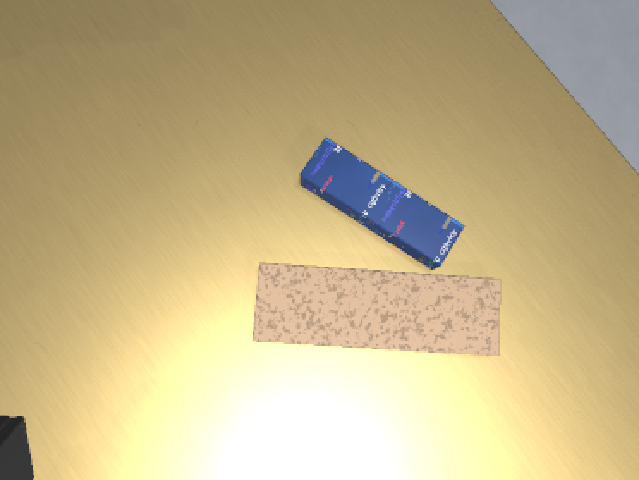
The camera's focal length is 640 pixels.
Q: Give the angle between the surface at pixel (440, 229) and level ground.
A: 0°
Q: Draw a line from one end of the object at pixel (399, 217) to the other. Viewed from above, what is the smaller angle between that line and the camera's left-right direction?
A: 33°
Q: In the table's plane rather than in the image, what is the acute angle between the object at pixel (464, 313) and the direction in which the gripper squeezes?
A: 5°
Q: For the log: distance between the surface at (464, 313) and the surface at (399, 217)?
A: 7.1 cm
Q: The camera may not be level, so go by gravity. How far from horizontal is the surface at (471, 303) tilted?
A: 0°
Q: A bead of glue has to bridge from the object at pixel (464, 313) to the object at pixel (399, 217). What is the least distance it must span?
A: 0.4 cm
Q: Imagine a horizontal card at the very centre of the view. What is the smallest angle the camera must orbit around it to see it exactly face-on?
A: 9°
